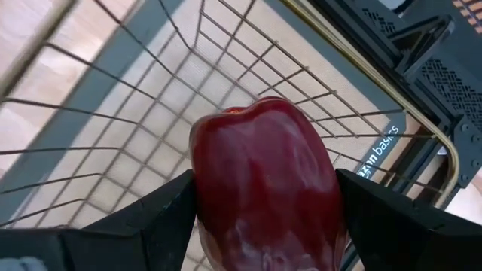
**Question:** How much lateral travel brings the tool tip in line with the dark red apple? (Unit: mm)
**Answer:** 3 millimetres to the left.

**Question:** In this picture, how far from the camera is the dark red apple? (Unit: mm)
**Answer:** About 83 millimetres.

